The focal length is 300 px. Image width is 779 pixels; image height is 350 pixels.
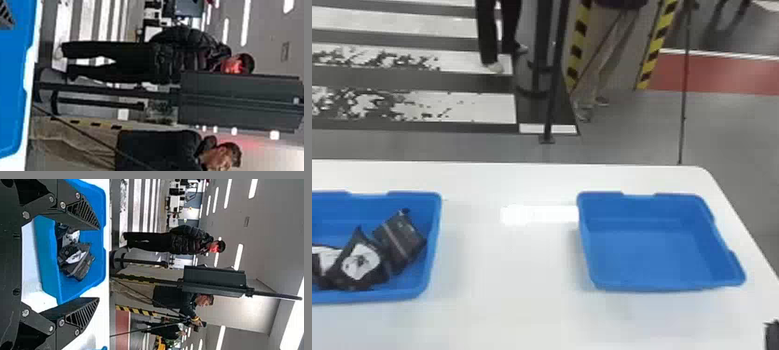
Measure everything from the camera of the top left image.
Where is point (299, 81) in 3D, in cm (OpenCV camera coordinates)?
(86.8, -2.0, 186.8)

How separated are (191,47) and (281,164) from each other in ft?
3.989

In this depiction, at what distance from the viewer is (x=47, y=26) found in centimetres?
263.7

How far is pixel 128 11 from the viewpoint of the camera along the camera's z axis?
7.022 m

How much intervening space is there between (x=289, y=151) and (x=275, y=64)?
2.750m

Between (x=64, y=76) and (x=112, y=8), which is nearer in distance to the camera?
(x=64, y=76)

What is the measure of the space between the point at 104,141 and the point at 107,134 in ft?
0.207

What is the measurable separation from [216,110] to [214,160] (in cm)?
52.3

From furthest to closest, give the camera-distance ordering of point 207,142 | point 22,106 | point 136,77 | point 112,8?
1. point 112,8
2. point 136,77
3. point 207,142
4. point 22,106

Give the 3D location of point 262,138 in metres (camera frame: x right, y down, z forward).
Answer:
(0.918, 0.455, 2.582)

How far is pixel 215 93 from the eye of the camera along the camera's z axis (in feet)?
5.958

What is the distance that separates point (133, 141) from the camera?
2.111m

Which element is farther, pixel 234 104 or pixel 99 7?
pixel 99 7

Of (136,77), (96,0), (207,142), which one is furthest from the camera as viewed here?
(96,0)

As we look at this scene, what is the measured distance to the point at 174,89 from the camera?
71.37 inches

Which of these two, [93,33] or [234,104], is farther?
[93,33]

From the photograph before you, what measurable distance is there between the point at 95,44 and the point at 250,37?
4.582m

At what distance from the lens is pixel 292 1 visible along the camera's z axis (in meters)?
4.654

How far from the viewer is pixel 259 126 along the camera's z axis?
1.881 meters

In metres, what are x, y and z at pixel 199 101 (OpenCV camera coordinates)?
(0.271, 0.099, 1.786)

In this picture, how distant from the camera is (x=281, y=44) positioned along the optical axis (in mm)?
4885

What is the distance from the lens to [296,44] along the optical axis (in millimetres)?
4328

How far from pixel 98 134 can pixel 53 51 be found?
108.8cm
